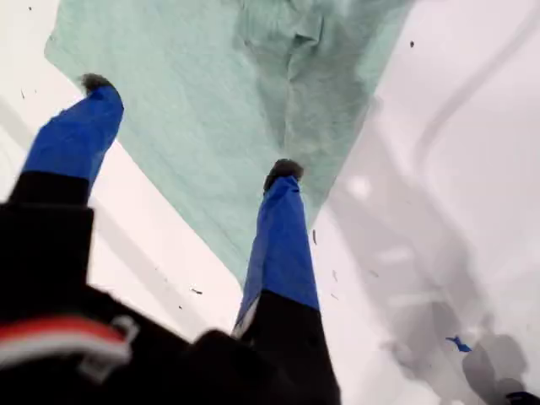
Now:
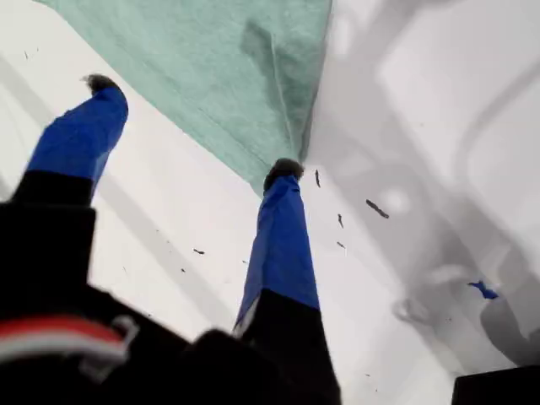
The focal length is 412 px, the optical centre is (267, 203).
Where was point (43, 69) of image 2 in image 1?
[40, 110]
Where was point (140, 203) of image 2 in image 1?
[139, 243]
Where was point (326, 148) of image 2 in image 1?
[324, 209]
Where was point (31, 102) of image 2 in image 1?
[26, 139]
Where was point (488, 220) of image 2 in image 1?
[469, 282]
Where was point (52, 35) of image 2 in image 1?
[52, 81]
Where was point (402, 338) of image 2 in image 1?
[390, 379]
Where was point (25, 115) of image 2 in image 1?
[19, 150]
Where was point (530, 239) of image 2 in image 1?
[505, 300]
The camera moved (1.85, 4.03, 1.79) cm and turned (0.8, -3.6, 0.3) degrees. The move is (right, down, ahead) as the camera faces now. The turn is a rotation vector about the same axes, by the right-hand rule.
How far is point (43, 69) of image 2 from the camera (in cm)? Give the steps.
Match in image 1: (40, 110)
Lens distortion: small
With the camera's turn undone = (40, 110) rotated by (-0.8, 3.6, -0.3) degrees = (73, 120)
Parallax in y = 120 - 69 = 51 px
Pixels from centre = 120 - 203 = -83 px
Depth = (focal length * move down - pixels from centre * move ahead) / parallax = (412 * 4.03 - (-83) * 1.79) / 51 = (1660.36 - (-148.57)) / 51 = 1808.93 / 51 = 35.5 cm
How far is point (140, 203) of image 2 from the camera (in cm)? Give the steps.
Match in image 1: (139, 243)
Lens distortion: small
With the camera's turn undone = (139, 243) rotated by (-0.8, 3.6, -0.3) degrees = (167, 249)
Parallax in y = 249 - 203 = 46 px
Pixels from centre = 249 - 203 = 46 px
Depth = (focal length * move down - pixels from centre * move ahead) / parallax = (412 * 4.03 - 46 * 1.79) / 46 = (1660.36 - 82.34) / 46 = 1578.02 / 46 = 34.3 cm
